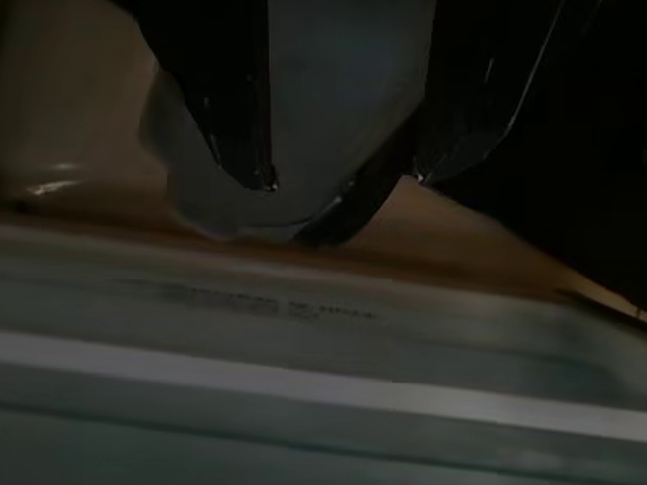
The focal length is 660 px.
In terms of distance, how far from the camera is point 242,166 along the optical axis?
85mm

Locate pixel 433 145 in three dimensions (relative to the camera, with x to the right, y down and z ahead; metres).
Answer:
(0.014, -0.012, 0.083)

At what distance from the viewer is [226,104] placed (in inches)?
3.02

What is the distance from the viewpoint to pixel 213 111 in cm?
7.8

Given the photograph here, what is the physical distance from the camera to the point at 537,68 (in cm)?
7.7

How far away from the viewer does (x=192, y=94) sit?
0.080 metres

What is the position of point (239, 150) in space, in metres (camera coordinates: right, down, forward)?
(-0.011, -0.012, 0.082)

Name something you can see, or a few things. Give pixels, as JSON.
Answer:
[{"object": "grey bottle", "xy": [342, 10]}]

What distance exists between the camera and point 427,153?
0.280 ft

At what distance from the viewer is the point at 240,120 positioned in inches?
3.08

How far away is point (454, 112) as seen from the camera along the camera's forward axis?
0.077 metres
